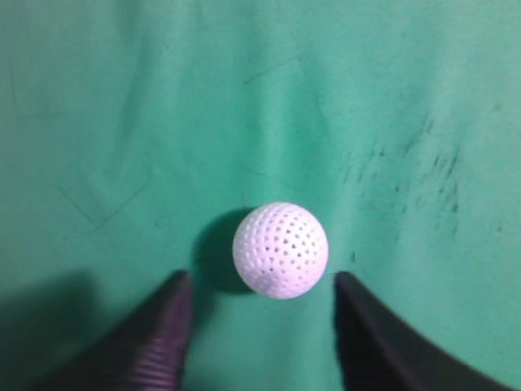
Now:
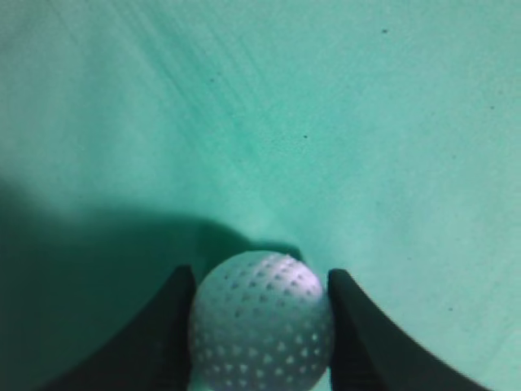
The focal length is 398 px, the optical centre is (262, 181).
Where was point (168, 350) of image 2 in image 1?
on the gripper
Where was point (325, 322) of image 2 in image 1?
on the gripper
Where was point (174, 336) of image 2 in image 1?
on the gripper
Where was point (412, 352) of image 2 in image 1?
on the gripper
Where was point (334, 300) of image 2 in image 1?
on the gripper
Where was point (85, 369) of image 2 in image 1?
on the gripper
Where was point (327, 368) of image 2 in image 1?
on the gripper
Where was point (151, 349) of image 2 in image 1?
on the gripper
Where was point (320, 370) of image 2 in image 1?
on the gripper
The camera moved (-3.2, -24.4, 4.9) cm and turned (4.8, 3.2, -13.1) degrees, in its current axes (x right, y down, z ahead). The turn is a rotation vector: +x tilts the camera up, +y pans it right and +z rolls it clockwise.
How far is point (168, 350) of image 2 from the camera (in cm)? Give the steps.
Match in image 1: it moves with the camera, so can't triangulate
Estimated depth ~ 7.7 cm
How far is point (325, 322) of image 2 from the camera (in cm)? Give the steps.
Match in image 1: it moves with the camera, so can't triangulate
Estimated depth ~ 10.3 cm
